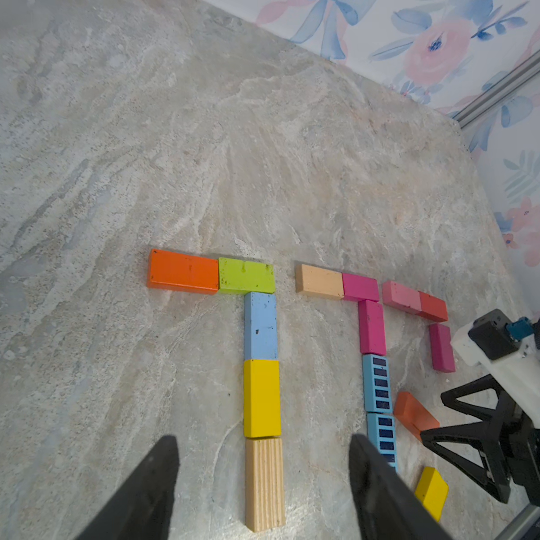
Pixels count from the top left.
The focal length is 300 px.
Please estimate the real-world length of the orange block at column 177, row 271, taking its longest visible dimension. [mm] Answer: 61 millimetres.
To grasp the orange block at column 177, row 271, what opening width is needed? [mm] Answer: 31 millimetres.
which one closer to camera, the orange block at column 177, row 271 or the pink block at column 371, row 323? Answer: The orange block.
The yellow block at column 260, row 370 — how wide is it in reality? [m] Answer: 0.033 metres.
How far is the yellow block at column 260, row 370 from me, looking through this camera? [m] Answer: 0.275 metres.
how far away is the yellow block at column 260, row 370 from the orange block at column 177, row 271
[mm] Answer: 112 millimetres.
